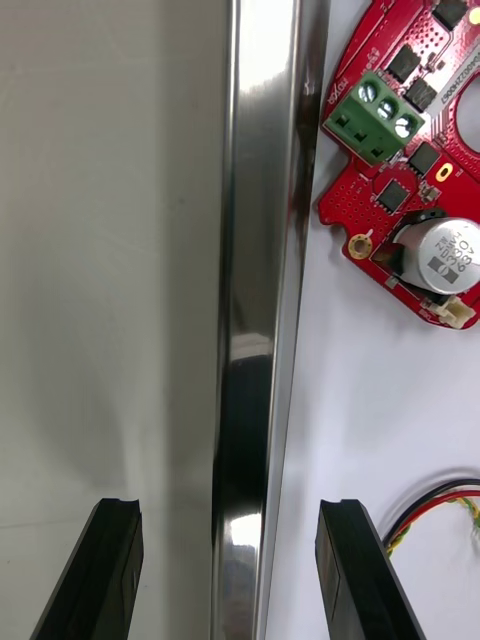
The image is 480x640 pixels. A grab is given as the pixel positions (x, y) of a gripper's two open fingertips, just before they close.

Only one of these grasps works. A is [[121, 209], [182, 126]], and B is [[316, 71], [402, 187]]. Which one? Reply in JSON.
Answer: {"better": "B", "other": "misses"}

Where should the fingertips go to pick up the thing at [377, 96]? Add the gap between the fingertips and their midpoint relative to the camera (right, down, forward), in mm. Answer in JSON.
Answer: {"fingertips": [[326, 165], [398, 81]], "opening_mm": 22, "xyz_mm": [28, -42, 85]}

